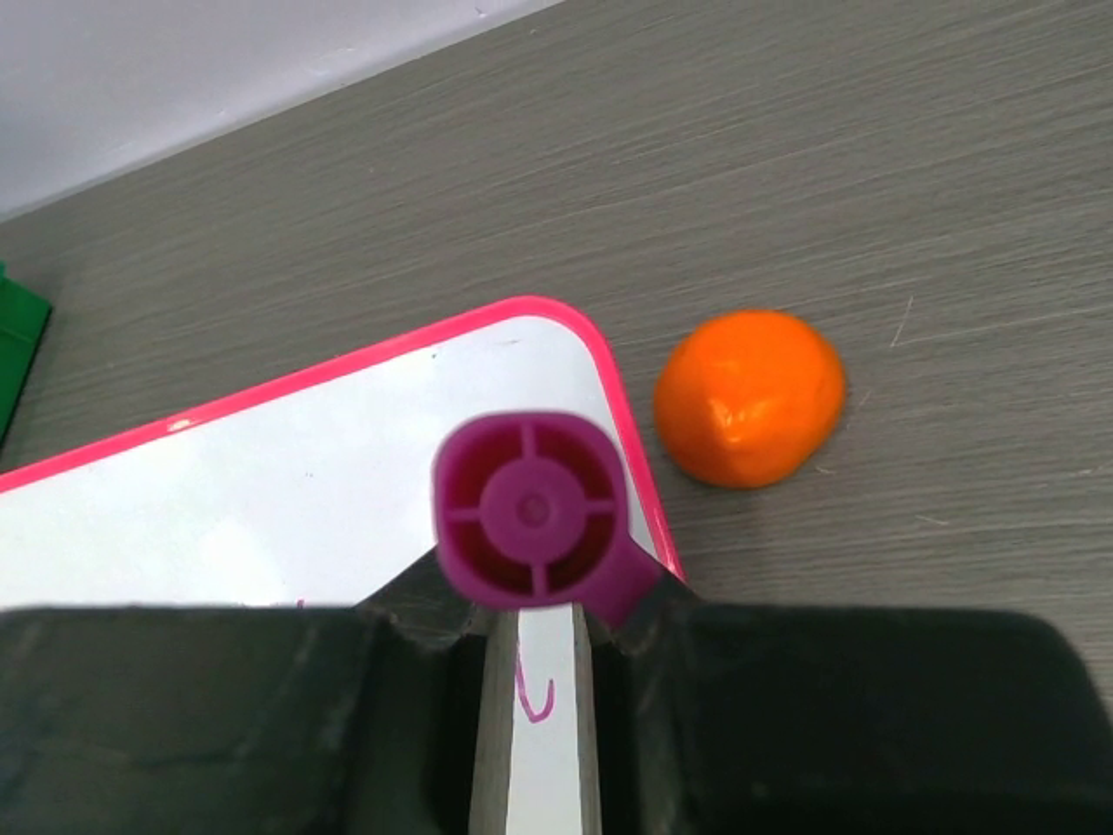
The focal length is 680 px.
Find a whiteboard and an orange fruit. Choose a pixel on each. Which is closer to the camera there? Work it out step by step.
Whiteboard: at (313, 505), depth: about 21.5 cm
Orange fruit: at (752, 397), depth: about 27.8 cm
Depths: 21.5 < 27.8
Closer: whiteboard
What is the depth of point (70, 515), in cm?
22.3
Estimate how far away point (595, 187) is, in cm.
42.5
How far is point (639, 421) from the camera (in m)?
0.356
